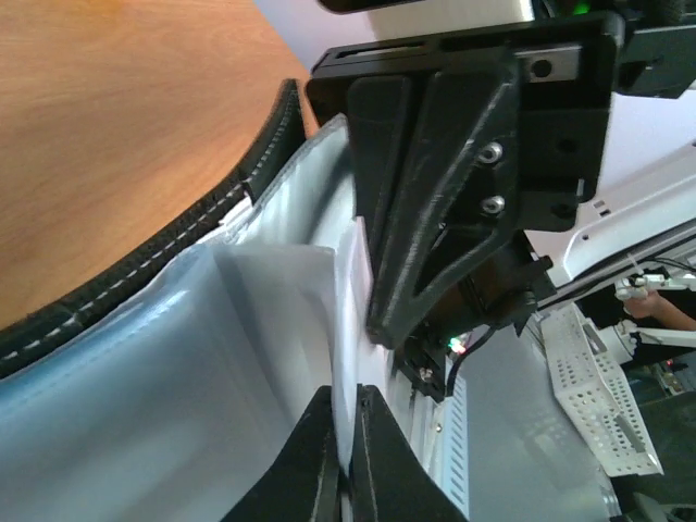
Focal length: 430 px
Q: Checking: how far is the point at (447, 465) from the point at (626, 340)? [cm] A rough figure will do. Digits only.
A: 113
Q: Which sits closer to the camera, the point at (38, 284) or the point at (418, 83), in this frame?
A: point at (418, 83)
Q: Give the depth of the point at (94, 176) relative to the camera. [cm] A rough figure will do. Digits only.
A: 25
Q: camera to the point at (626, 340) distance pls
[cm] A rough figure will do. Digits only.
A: 123
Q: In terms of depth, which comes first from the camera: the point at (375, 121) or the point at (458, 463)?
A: point at (375, 121)
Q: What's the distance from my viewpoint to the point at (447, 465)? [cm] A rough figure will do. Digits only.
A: 37
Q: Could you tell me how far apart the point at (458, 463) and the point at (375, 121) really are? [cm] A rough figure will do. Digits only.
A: 36
